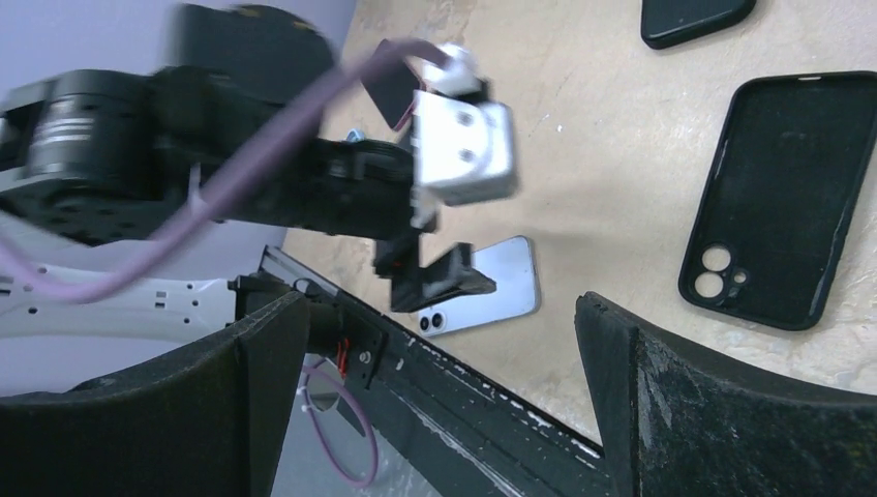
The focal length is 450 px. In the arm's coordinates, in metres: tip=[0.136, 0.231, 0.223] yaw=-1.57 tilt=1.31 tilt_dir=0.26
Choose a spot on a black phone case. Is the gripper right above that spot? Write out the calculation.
Black phone case: pixel (795, 142)
Where the gripper would land: (674, 349)
Error right in the picture: about 0.089 m
Error up in the picture: about 0.115 m
Picture right, in the arm's axes = (cos(yaw), sin(yaw)) = (cos(-1.57), sin(-1.57)) = (0.001, -1.000)
Picture up, in the arm's axes = (-sin(yaw), cos(yaw)) = (1.000, 0.001)
Move = error right * picture right + error up * picture up = 0.089 * (0.001, -1.000) + 0.115 * (1.000, 0.001) = (0.115, -0.089) m
Target = tip + move = (0.136, 0.231) + (0.115, -0.089) = (0.251, 0.142) m
Length of the move = sqrt(0.115^2 + (-0.089)^2) = 0.145 m
Lined up (within 0.02 m)? 0.145 >= 0.02, so no
